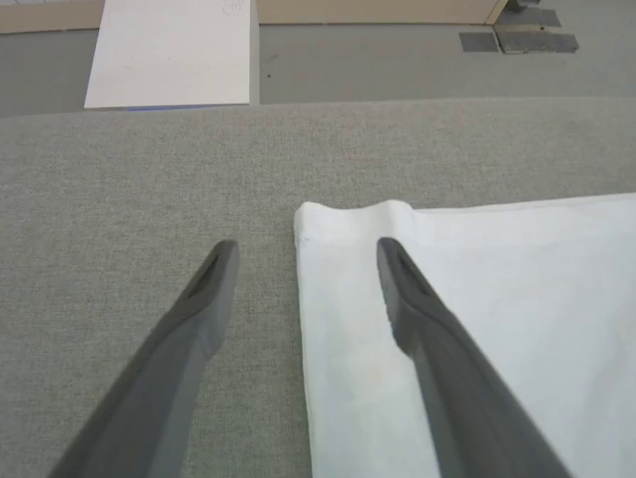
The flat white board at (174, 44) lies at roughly 48 centimeters from the camera.
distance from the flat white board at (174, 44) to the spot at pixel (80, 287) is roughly 45 centimeters
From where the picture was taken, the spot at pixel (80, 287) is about 17 centimeters away.
